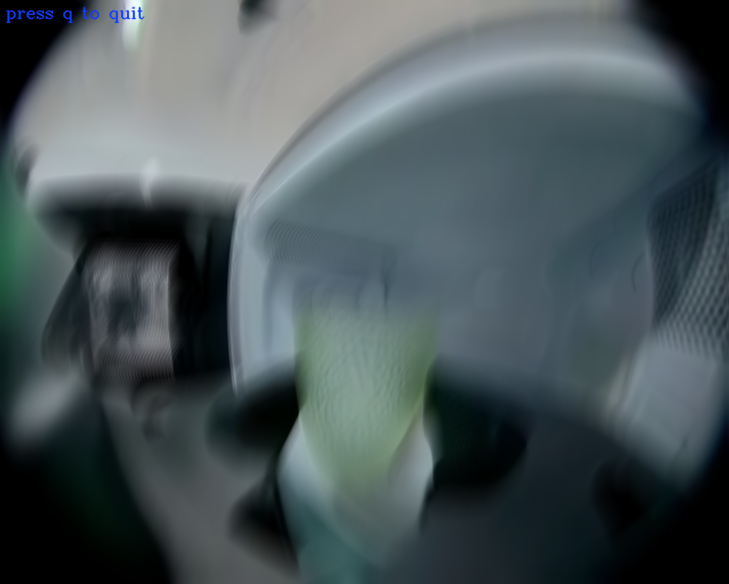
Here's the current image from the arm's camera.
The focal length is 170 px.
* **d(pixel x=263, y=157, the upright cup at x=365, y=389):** 3.292 meters
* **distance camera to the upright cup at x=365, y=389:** 0.064 meters
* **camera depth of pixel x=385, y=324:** 0.065 meters
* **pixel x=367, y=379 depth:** 0.064 meters
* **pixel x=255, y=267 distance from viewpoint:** 0.155 meters
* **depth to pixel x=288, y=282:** 0.191 meters
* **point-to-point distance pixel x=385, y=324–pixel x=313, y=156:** 0.087 meters
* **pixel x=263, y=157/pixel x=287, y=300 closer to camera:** Pixel x=287, y=300
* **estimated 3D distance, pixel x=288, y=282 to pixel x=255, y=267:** 0.044 meters
